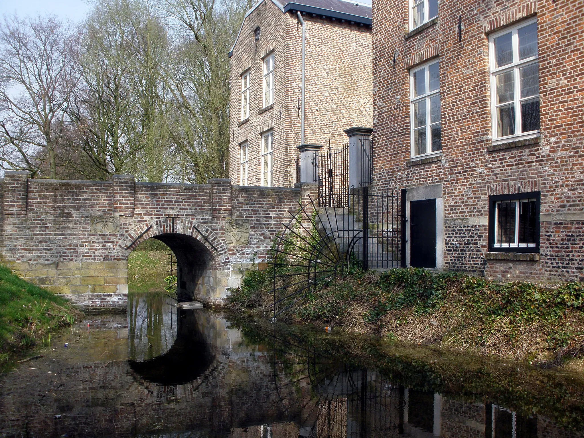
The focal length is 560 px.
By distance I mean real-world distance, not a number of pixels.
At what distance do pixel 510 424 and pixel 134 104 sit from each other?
24557 mm

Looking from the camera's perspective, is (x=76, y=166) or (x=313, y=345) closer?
(x=313, y=345)

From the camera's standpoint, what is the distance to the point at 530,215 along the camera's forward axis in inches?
404

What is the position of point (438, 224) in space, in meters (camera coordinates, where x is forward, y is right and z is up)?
(12.30, 3.21, -0.13)

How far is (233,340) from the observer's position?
10.6 metres

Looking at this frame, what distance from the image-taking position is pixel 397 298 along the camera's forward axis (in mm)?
10797

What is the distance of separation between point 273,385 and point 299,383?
1.09 feet

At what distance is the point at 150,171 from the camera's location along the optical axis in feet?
84.2

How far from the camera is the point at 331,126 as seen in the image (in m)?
20.7

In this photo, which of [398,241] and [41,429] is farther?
[398,241]

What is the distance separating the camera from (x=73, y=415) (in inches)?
225

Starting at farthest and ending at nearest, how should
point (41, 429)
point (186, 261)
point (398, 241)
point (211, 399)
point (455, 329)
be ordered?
point (186, 261) → point (398, 241) → point (455, 329) → point (211, 399) → point (41, 429)

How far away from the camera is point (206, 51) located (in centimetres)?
2850

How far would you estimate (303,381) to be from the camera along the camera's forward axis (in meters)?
7.23

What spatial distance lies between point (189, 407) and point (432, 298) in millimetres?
5581

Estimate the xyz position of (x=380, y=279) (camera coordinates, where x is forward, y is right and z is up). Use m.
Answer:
(11.66, 1.84, -1.24)

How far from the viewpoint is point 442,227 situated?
40.0ft

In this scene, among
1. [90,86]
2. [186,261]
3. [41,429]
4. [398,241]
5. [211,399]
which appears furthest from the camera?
[90,86]

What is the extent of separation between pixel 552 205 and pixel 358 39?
13604 mm

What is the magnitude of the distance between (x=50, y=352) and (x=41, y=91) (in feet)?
66.3

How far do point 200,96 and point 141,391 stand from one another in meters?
23.0

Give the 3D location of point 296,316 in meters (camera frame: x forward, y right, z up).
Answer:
(12.45, 0.11, -2.17)

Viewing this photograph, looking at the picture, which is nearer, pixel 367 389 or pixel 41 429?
pixel 41 429
